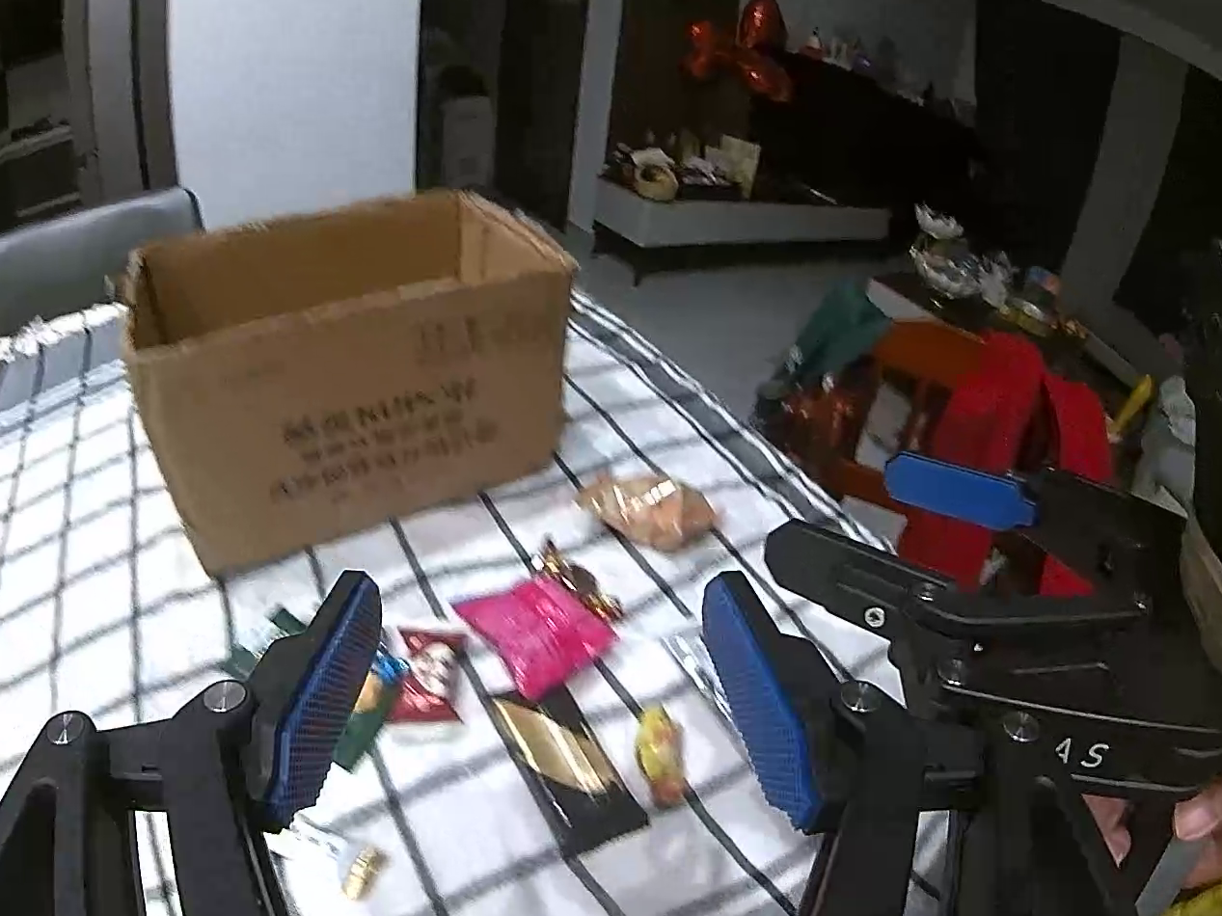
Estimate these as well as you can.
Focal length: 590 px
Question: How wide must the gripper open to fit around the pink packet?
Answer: 4.6 cm

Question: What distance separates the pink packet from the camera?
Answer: 26.7 cm

